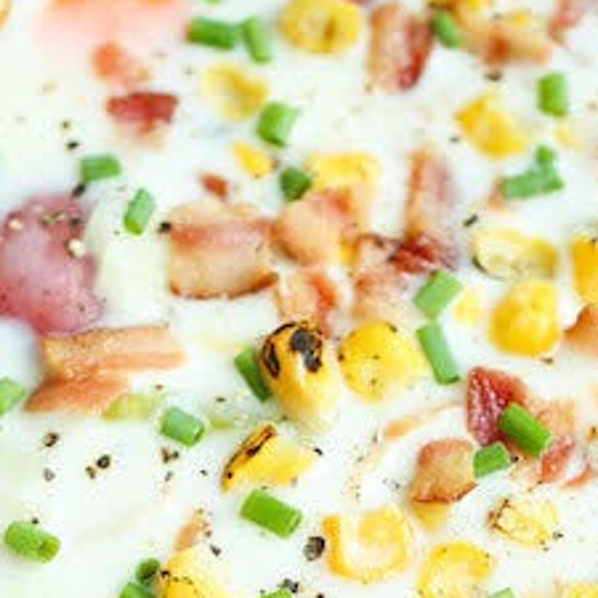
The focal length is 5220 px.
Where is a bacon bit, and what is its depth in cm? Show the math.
Location: (99, 368)
Opposite edges: (27, 402), (176, 341)
Size in the image = √((176 - 27)² + (402 - 341)²) = 161 px
Actual size ≈ 2.2 cm
Distance from the camera = focal length · actual size / size in the image = 5220 · 2.2 / 161 = 71.3 cm
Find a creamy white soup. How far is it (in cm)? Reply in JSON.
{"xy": [538, 349], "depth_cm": 71.2}
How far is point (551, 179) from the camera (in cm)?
72.7
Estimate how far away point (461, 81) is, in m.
0.737
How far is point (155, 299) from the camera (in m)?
0.718
